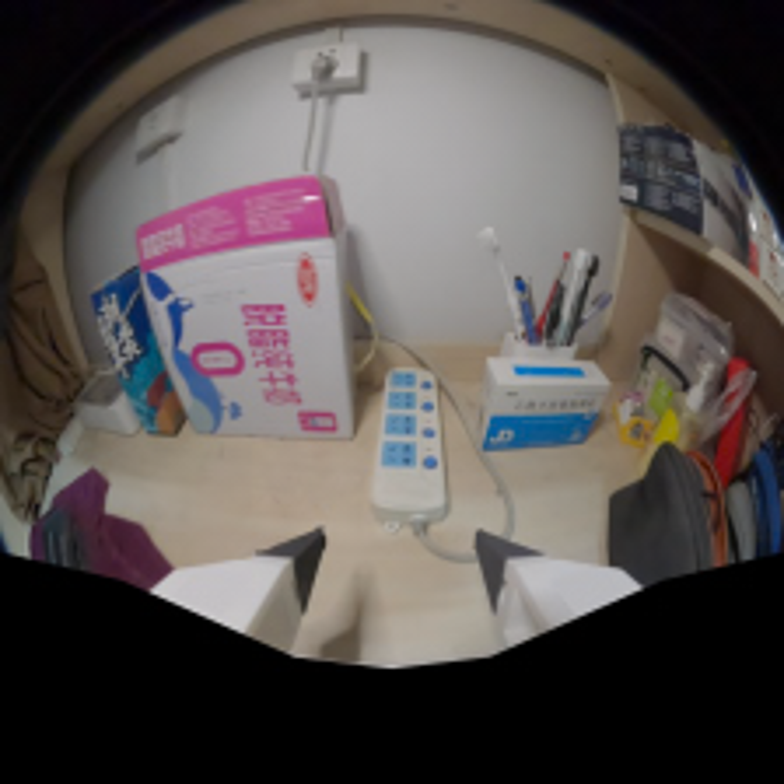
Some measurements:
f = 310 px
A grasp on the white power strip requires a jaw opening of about 5.9 centimetres.
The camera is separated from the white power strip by 27.0 centimetres.
